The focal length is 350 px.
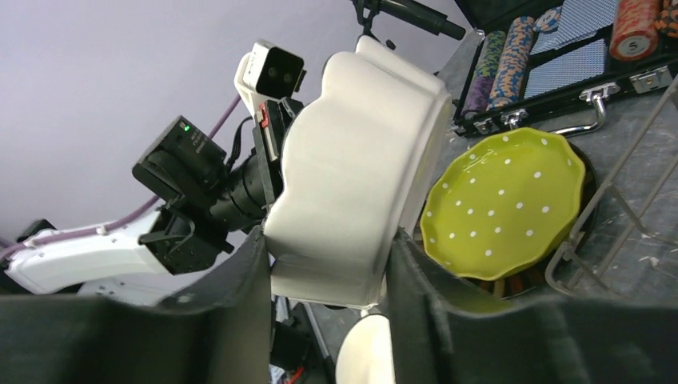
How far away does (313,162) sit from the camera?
123 mm

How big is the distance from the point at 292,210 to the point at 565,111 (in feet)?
1.403

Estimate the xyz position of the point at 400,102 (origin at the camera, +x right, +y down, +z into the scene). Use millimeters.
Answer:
(24, -34, 131)

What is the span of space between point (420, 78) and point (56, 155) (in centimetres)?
72.7

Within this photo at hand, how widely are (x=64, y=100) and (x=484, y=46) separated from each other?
0.726 meters

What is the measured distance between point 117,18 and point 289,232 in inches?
26.03

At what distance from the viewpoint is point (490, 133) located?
1.626 feet

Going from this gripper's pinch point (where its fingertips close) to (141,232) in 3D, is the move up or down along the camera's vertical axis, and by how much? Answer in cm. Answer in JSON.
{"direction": "down", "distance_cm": 2.4}

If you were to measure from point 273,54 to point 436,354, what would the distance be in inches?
10.91

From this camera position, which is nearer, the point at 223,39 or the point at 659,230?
the point at 659,230

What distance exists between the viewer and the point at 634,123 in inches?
14.04

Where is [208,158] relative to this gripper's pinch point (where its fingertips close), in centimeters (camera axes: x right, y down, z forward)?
(-11.5, -4.8, 16.1)

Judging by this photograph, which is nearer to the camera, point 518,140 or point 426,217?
point 518,140

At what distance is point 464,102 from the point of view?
1.760 feet

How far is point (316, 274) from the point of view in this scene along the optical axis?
0.135m

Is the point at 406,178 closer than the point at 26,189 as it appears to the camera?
Yes

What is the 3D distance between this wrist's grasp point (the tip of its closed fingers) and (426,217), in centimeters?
34.0

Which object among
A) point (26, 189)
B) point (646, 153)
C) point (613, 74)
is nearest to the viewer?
point (646, 153)

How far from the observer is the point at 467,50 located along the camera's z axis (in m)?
0.690

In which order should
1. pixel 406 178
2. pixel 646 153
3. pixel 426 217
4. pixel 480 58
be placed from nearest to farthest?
pixel 406 178 → pixel 646 153 → pixel 426 217 → pixel 480 58

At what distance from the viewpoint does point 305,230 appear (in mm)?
128

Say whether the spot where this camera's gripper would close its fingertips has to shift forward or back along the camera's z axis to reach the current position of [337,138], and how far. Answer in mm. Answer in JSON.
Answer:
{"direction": "back", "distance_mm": 26}

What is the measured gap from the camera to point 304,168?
0.123 metres

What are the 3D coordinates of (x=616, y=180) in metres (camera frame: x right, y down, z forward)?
(0.278, -0.013, 0.341)

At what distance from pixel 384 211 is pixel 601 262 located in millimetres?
295

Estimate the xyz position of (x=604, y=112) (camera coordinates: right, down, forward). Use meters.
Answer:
(0.289, -0.087, 0.369)

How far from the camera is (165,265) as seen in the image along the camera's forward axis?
0.367 metres
